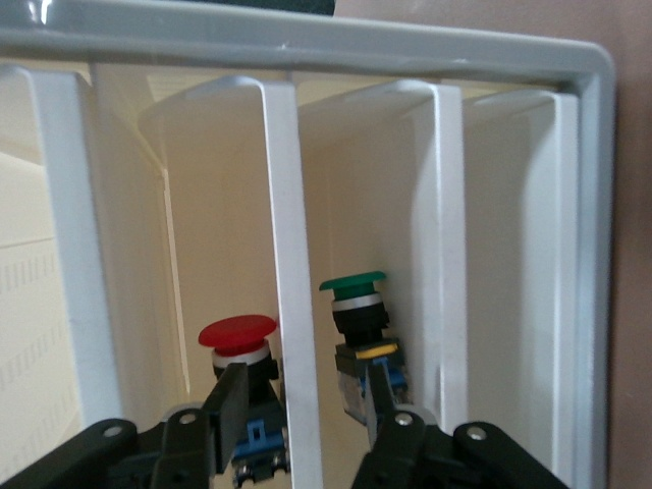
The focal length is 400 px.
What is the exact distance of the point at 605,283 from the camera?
0.19 metres

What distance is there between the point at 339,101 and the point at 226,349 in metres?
0.13

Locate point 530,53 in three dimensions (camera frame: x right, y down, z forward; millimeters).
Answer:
(82, -80, 160)

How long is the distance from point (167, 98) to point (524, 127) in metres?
0.17

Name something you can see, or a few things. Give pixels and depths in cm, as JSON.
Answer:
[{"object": "red-capped button", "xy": [239, 351], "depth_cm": 19.4}, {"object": "green-capped button", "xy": [357, 316], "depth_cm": 21.7}]

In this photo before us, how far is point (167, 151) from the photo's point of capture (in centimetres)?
27.6

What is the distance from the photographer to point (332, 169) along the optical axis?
0.28m

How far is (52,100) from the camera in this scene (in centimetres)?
11.5

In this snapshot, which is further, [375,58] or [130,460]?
[375,58]

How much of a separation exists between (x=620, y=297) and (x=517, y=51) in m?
0.12

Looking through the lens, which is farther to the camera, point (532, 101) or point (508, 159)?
point (508, 159)

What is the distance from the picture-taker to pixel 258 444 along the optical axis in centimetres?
17.9

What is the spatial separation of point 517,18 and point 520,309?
0.17 meters

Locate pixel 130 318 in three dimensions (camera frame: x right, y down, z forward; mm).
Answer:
(-76, 27, 150)

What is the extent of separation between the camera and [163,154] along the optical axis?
11.29 inches

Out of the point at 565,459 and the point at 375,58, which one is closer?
the point at 375,58

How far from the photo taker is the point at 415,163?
17.6 centimetres

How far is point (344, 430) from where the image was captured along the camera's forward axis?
0.841ft
